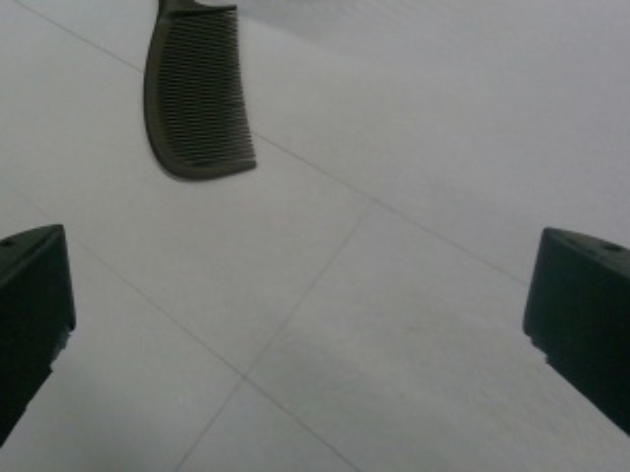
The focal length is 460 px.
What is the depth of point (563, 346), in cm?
8.5
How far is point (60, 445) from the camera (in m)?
0.177
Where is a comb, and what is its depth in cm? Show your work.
Pixel: (195, 106)
Edges: (144, 77), (238, 65)
Apparent size = √((238 − 144)² + (77 − 65)²) = 95 px
True size ≈ 5.1 cm
Distance = focal length × true size / apparent size = 460 × 5.1 / 95 = 24.7 cm
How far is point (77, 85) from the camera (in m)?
0.258
